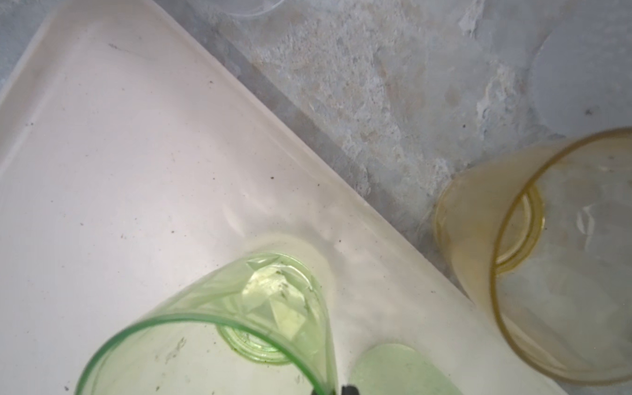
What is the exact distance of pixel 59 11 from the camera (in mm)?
148

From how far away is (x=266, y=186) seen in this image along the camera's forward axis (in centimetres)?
16.3

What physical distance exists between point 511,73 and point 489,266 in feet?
0.37

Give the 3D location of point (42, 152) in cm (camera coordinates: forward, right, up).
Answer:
(16.5, -13.3, 2.0)

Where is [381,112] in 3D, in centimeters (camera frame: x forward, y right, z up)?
(16.1, 3.3, 3.9)

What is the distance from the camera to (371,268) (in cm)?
16.5

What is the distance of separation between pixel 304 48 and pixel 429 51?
6.1cm

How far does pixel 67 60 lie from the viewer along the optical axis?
0.525 ft

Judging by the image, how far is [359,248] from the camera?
16.4cm

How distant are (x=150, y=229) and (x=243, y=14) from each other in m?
0.11

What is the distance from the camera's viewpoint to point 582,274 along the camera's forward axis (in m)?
0.12

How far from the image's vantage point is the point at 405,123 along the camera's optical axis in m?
0.16

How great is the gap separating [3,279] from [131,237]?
71 mm

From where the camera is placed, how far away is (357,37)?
158mm
